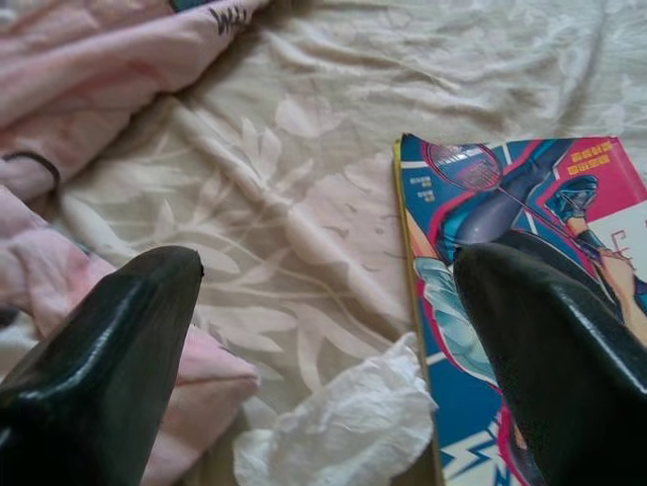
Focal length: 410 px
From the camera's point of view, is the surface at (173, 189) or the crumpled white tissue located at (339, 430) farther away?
The surface at (173, 189).
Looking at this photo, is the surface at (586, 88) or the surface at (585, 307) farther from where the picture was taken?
The surface at (586, 88).
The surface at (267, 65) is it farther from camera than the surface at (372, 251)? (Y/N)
Y.
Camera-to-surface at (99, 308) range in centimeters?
6.5 centimetres.
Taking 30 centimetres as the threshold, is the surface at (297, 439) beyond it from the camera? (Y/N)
N.
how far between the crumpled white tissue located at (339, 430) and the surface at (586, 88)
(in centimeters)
30.8 centimetres.
